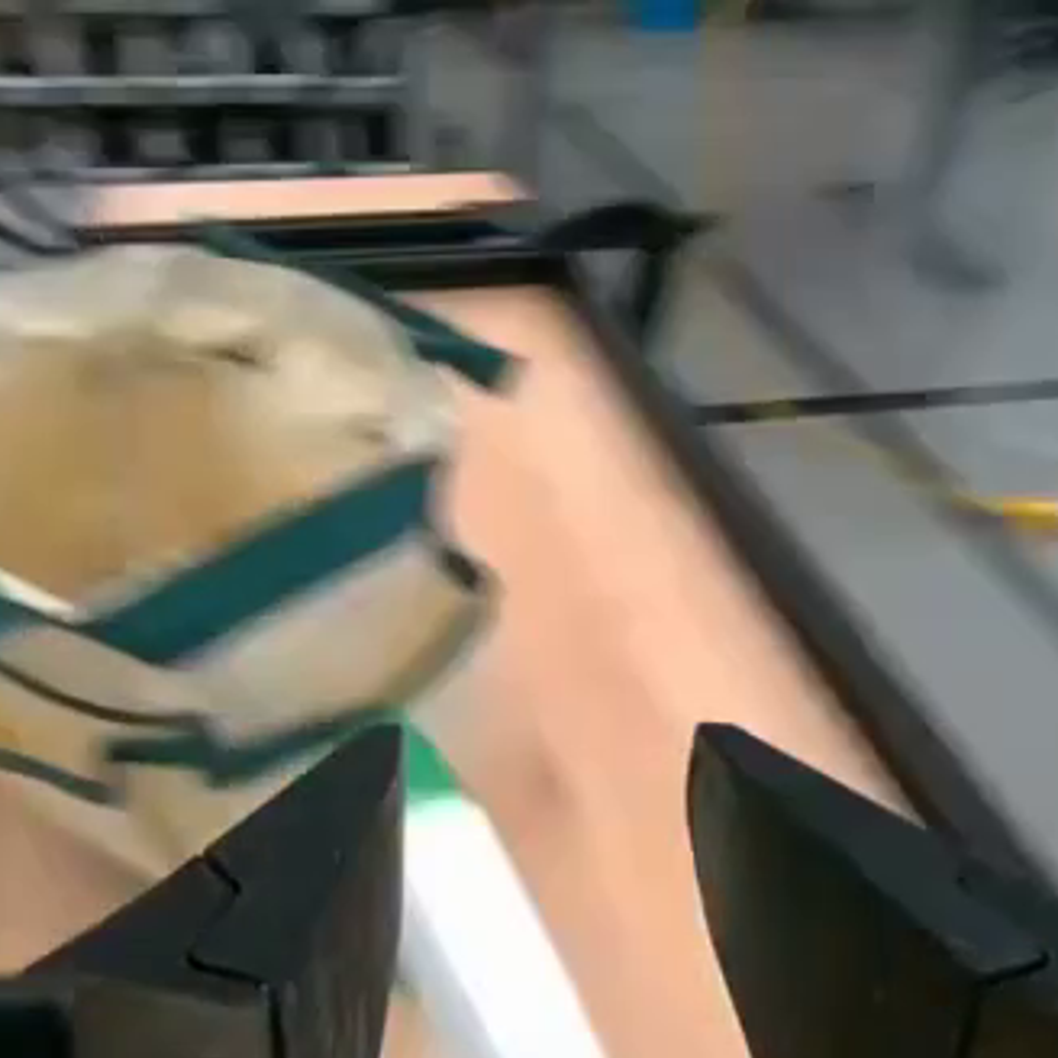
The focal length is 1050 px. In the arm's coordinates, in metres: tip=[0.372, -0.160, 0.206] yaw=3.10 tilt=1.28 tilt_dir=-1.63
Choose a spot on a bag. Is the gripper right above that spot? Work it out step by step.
Bag: pixel (146, 514)
Where the gripper would land: (501, 1022)
Gap right in the picture ≈ -0.110 m
Gap up in the picture ≈ 0.244 m
Picture right, in the arm's axes = (cos(yaw), sin(yaw)) = (cos(3.10), sin(3.10)) = (-0.999, 0.042)
Picture up, in the arm's axes = (-sin(yaw), cos(yaw)) = (-0.042, -0.999)
Move = gap right × picture right + gap up × picture up = -0.110 × (-0.999, 0.042) + 0.244 × (-0.042, -0.999) = (0.100, -0.248) m
New position = tip + move = (0.372, -0.160) + (0.100, -0.248) = (0.472, -0.408) m
Length of the move = √(0.100² + (-0.248)²) = 0.267 m
Lined up (within 0.02 m)? 0.267 ≥ 0.02, so no
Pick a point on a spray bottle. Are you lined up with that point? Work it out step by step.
Spray bottle: pixel (485, 937)
Where the gripper would land: (501, 1022)
Gap right in the picture ≈ -0.001 m
Gap up in the picture ≈ 0.010 m
Picture right, in the arm's axes = (cos(yaw), sin(yaw)) = (cos(3.10), sin(3.10)) = (-0.999, 0.042)
Picture up, in the arm's axes = (-sin(yaw), cos(yaw)) = (-0.042, -0.999)
Move = gap right × picture right + gap up × picture up = -0.001 × (-0.999, 0.042) + 0.010 × (-0.042, -0.999) = (0.001, -0.010) m
New position = tip + move = (0.372, -0.160) + (0.001, -0.010) = (0.373, -0.170) m
Length of the move = √(0.001² + (-0.010)²) = 0.010 m
Lined up (within 0.02 m)? 0.010 < 0.02, so yes
